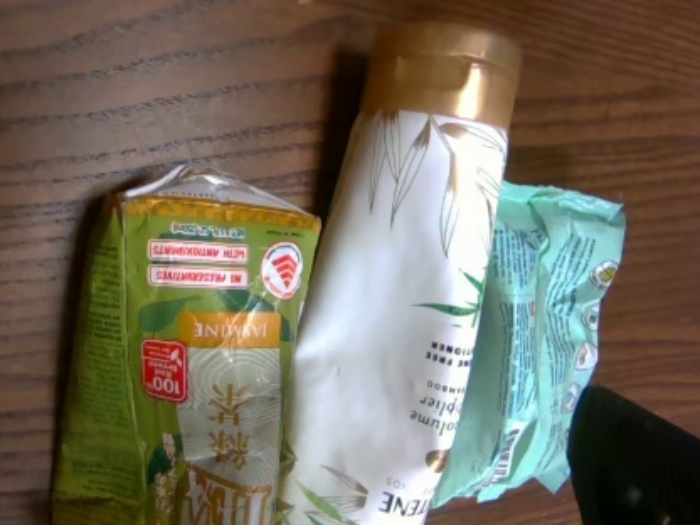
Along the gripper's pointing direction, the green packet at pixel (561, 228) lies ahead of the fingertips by 0.113 m.
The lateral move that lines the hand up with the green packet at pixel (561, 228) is 0.109 m right.
